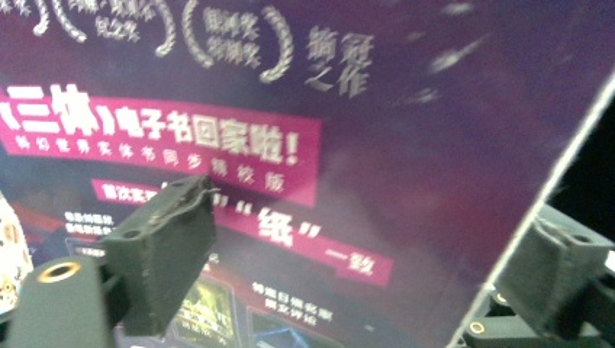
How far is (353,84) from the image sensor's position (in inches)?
3.09

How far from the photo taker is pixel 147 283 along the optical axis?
0.068 metres

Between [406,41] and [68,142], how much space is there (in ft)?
0.399

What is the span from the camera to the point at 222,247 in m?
0.113

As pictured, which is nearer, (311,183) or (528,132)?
(528,132)

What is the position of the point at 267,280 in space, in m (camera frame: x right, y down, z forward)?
(-0.015, 0.042, 0.123)

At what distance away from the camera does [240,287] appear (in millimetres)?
129

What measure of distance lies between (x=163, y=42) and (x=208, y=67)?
0.015 m

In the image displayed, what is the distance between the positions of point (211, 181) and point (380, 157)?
4.9 centimetres

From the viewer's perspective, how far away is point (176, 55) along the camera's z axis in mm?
88

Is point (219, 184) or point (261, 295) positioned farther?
point (261, 295)

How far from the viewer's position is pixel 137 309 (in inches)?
2.74

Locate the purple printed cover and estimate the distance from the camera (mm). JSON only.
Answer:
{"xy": [363, 145], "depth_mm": 86}

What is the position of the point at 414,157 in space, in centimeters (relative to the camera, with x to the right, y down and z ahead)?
(2.8, -0.4, 8.3)

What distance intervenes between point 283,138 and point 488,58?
0.177 feet

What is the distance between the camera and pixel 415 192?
0.088m

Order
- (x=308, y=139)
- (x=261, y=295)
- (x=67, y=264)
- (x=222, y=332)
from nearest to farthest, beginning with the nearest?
(x=67, y=264), (x=308, y=139), (x=261, y=295), (x=222, y=332)

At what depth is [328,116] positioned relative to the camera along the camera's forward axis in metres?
0.085
